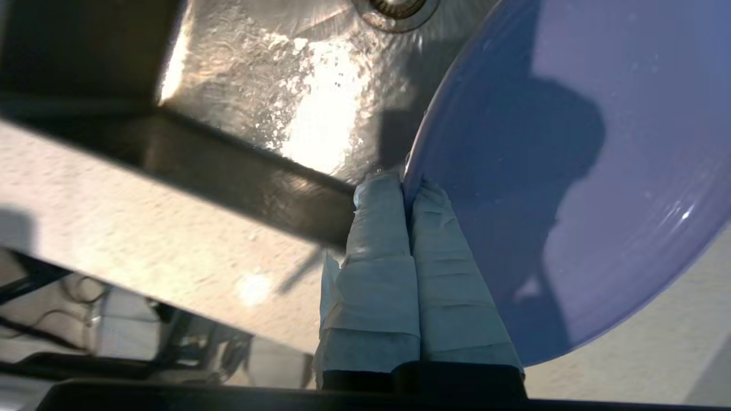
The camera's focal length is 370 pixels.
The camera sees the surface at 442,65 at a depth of 0.476 metres.
